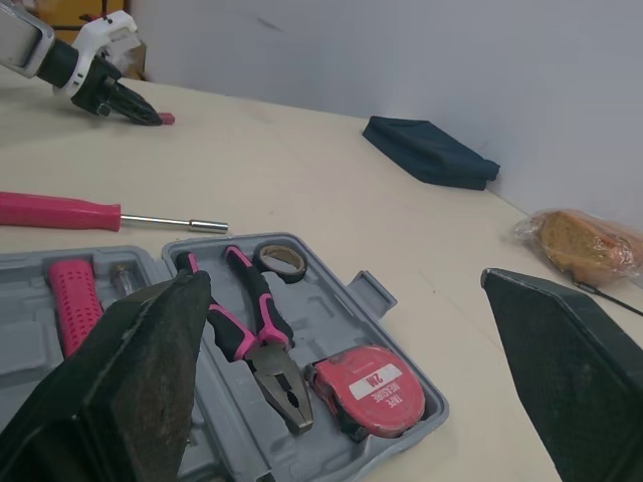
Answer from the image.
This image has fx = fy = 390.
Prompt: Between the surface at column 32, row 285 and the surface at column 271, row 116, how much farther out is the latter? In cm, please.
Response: 49.5

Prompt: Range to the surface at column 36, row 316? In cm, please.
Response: 22.2

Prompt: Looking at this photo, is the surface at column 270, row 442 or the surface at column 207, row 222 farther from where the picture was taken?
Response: surface at column 207, row 222

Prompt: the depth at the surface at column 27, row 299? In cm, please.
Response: 23.1

